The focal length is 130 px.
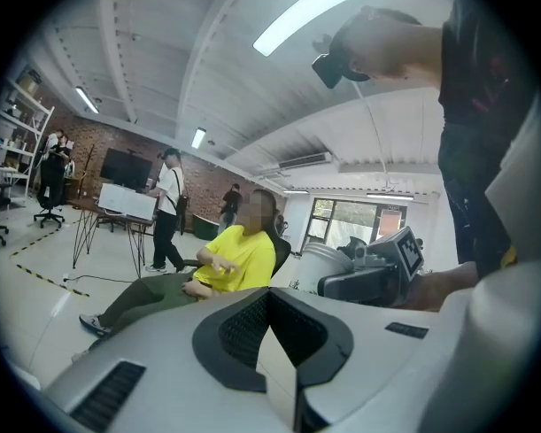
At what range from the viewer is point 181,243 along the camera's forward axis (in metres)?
2.915

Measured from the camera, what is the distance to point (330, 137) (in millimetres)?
2232

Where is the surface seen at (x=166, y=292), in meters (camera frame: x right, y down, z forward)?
(-0.595, 0.433, 0.587)

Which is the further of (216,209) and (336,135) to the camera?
(216,209)

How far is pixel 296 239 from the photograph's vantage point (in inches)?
220.57

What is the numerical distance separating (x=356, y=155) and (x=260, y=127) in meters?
2.108

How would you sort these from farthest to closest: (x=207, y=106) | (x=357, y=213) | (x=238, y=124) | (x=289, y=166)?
(x=357, y=213), (x=289, y=166), (x=238, y=124), (x=207, y=106)

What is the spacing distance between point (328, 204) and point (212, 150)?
4829mm

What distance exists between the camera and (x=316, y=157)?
2.666 meters

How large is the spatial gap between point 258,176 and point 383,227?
473.3 cm

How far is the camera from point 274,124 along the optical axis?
2.286 meters

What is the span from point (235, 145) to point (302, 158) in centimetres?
196.3

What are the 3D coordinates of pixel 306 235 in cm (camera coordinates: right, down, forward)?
(157.7, 84.6, 568.9)

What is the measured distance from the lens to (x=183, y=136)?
324.0 cm

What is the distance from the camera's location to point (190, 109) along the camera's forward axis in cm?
214.1

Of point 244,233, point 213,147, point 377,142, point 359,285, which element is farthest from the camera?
point 213,147

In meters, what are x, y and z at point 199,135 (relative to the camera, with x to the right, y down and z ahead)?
(-1.527, -1.774, 2.464)

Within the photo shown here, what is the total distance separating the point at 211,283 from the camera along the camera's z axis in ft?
2.206

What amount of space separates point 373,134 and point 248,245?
101.91 inches

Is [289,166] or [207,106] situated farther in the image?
[289,166]

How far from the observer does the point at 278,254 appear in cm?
81.5

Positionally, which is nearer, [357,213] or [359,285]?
[359,285]

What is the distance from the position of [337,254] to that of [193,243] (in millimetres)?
3778
